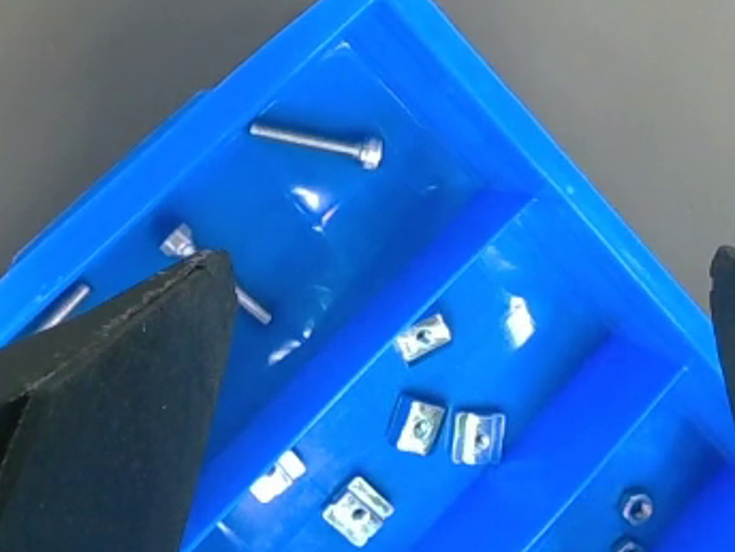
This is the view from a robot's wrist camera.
**Question:** If this photo were printed mirror-reversed across a two-page spread, which page would the blue tray at <479, 230> be on, right or left? Answer in JSON.
**Answer:** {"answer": "left"}

**Question:** If someone said the camera shows the tiny silver nut at <635, 508> on the gripper's right, would you agree or disagree? Answer in JSON.
**Answer:** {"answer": "agree"}

**Question:** In a 1x2 grid whose cells are indexed by increasing x, which cell contains the tiny silver nut at <635, 508>, column 0 or column 1? Answer in JSON.
**Answer:** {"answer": "column 1"}

